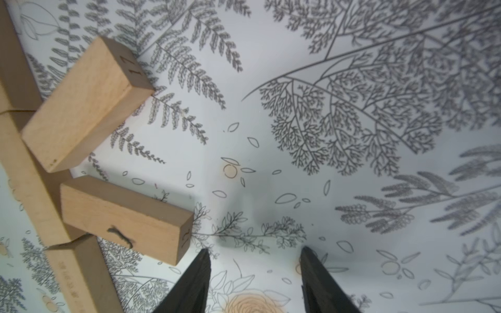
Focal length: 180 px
Operator: How long is the marked tan block at x=101, y=206 in actual size (centimeters)?
Robot: 7.7 cm
